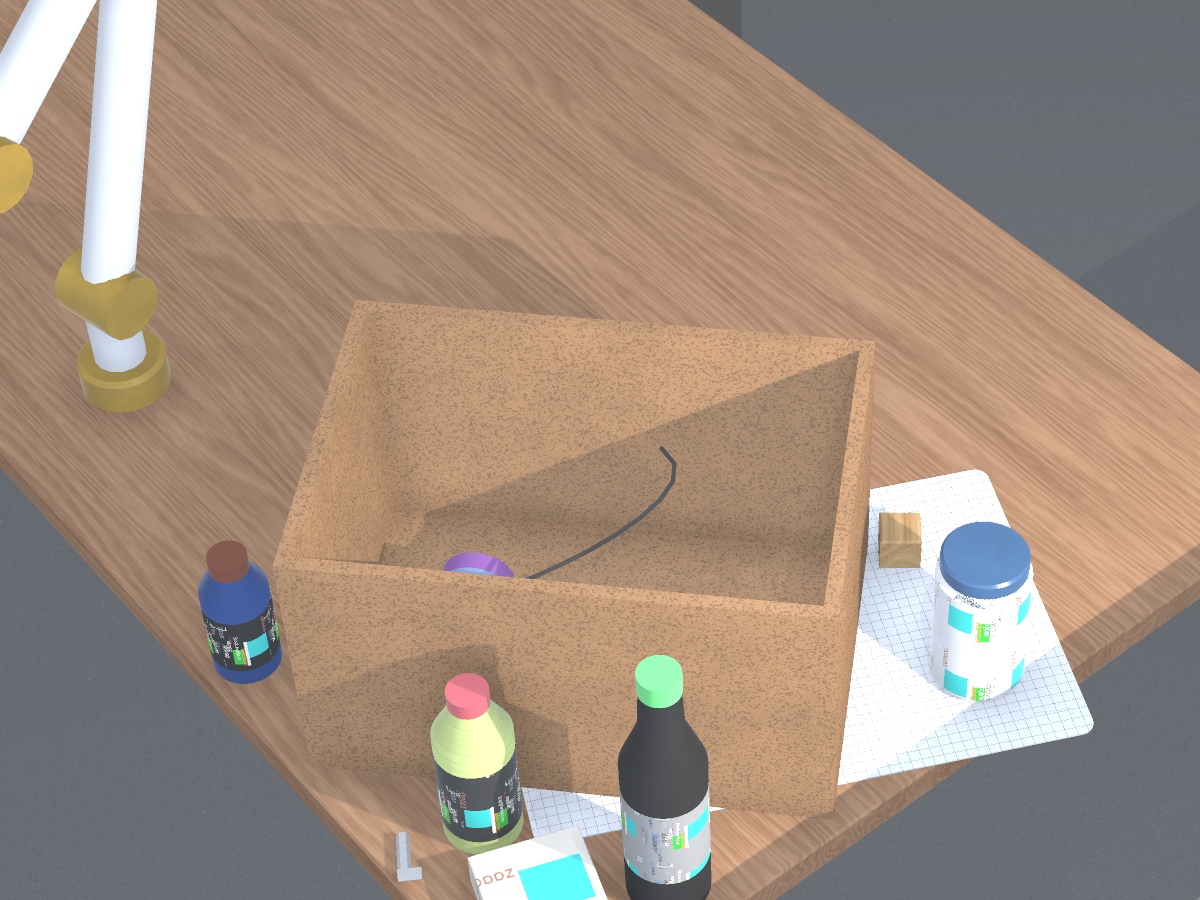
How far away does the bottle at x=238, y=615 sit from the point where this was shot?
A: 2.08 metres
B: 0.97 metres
A
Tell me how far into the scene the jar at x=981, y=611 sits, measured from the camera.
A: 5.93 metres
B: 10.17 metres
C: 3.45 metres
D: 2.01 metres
D
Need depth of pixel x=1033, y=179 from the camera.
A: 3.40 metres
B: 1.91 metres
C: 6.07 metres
A
